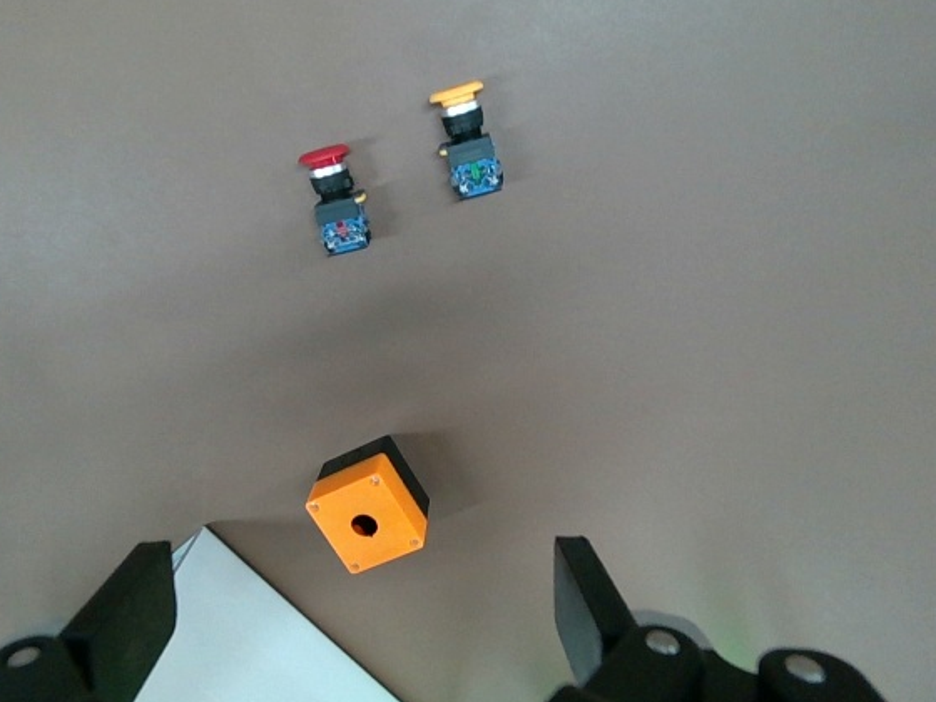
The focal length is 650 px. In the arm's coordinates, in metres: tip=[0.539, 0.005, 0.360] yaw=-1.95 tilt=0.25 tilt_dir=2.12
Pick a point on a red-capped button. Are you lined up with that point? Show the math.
Red-capped button: pixel (330, 154)
Where the gripper would land: (457, 247)
Gap right in the picture ≈ -0.092 m
Gap up in the picture ≈ 0.073 m
Picture right, in the arm's axes = (cos(yaw), sin(yaw)) = (cos(-1.95), sin(-1.95)) = (-0.370, -0.929)
Picture up, in the arm's axes = (-sin(yaw), cos(yaw)) = (0.929, -0.370)
Move = gap right × picture right + gap up × picture up = -0.092 × (-0.370, -0.929) + 0.073 × (0.929, -0.370) = (0.102, 0.058) m
New position = tip + move = (0.539, 0.005) + (0.102, 0.058) = (0.641, 0.063) m
Length of the move = √(0.102² + 0.058²) = 0.117 m
Lined up (within 0.02 m)? 0.117 ≥ 0.02, so no
